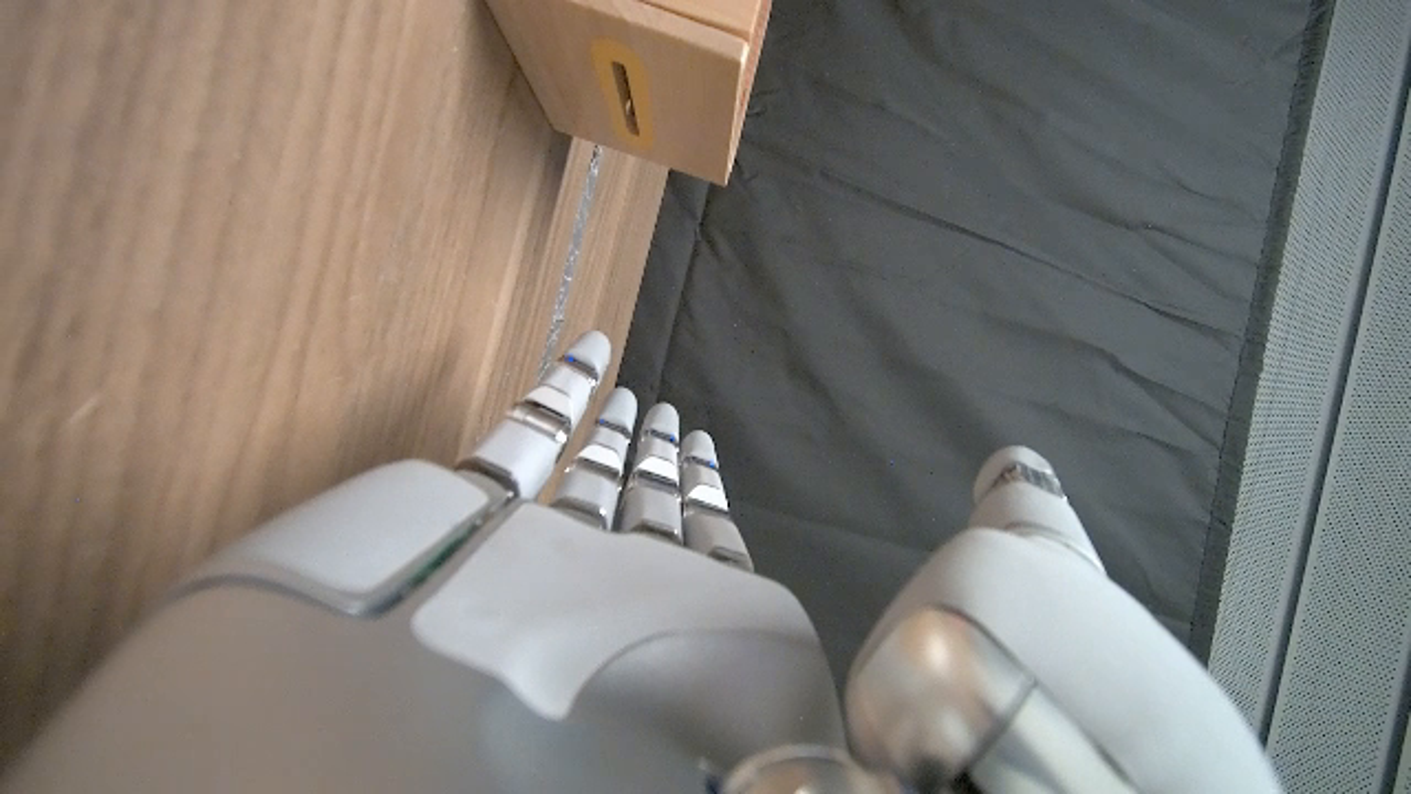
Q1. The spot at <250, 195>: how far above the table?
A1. About 0.0 inches.

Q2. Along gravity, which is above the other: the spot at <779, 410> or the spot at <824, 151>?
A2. The spot at <779, 410>.

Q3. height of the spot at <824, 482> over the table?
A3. About 10.6 inches.

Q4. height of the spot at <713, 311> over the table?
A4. About 3.4 inches.

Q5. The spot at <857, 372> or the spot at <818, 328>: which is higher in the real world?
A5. The spot at <857, 372>.

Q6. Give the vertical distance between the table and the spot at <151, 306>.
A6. About 0.0 inches.

